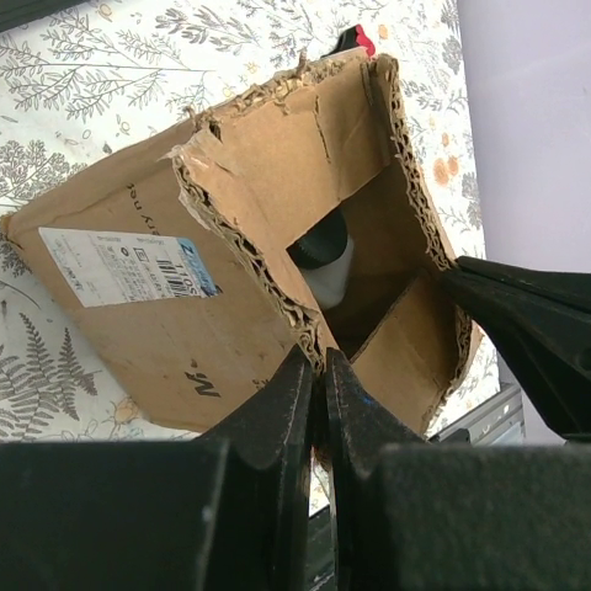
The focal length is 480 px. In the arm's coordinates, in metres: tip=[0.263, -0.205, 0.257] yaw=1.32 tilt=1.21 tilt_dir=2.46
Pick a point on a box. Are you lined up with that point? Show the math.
Box: at (159, 246)
Going straight down, the gripper lands at: (48, 362)
Error right in the picture ≈ -0.022 m (as if seen from straight overhead; perspective puts the point's pixel right of the landing spot)
Error up in the picture ≈ 0.042 m
Picture right, in the arm's axes = (cos(yaw), sin(yaw)) = (cos(1.32), sin(1.32)) = (0.248, 0.969)
Picture up, in the arm's axes = (-sin(yaw), cos(yaw)) = (-0.969, 0.248)
Move = error right × picture right + error up × picture up = -0.022 × (0.248, 0.969) + 0.042 × (-0.969, 0.248) = (-0.046, -0.011) m
Goal = tip + move = (0.263, -0.205) + (-0.046, -0.011) = (0.217, -0.216) m
Distance to move = √((-0.046)² + (-0.011)²) = 0.047 m
Lined up (within 0.02 m)? 0.047 ≥ 0.02, so no
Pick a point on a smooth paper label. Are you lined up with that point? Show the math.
Smooth paper label: at (110, 267)
Going straight down, the gripper lands at: (48, 362)
Error right in the picture ≈ -0.016 m (as if seen from straight overhead; perspective puts the point's pixel right of the landing spot)
Error up in the picture ≈ 0.042 m
Picture right, in the arm's axes = (cos(yaw), sin(yaw)) = (cos(1.32), sin(1.32)) = (0.248, 0.969)
Picture up, in the arm's axes = (-sin(yaw), cos(yaw)) = (-0.969, 0.248)
Move = error right × picture right + error up × picture up = -0.016 × (0.248, 0.969) + 0.042 × (-0.969, 0.248) = (-0.045, -0.005) m
Goal = tip + move = (0.263, -0.205) + (-0.045, -0.005) = (0.218, -0.210) m
Distance to move = √((-0.045)² + (-0.005)²) = 0.045 m
Lined up (within 0.02 m)? 0.045 ≥ 0.02, so no
